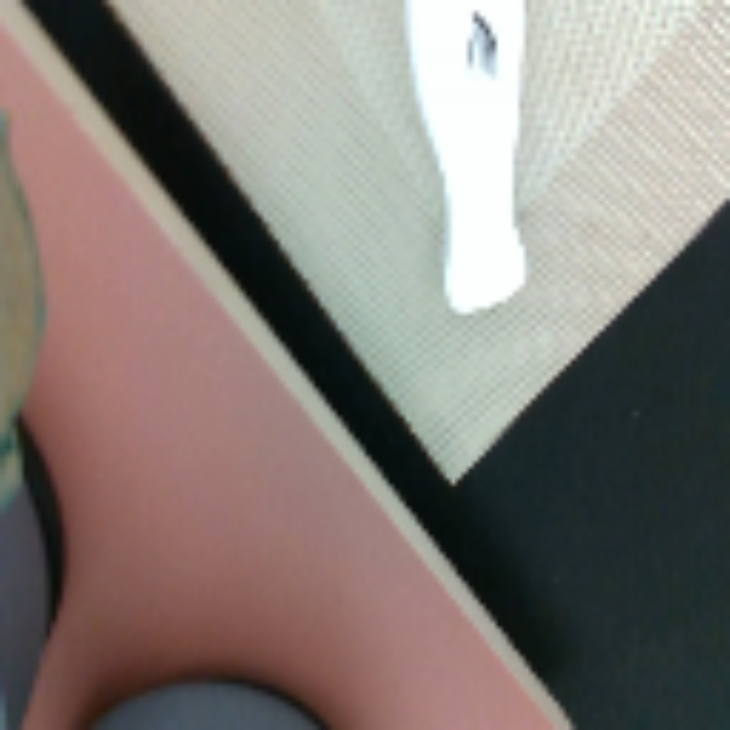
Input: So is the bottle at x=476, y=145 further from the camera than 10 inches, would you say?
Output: no
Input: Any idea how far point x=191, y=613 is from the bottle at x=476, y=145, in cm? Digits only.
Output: 13.3
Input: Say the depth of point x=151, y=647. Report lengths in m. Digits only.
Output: 0.217
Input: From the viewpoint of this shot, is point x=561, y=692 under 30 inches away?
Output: yes
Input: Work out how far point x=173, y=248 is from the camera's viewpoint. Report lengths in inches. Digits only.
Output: 6.7
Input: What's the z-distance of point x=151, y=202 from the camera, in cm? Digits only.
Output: 16.8
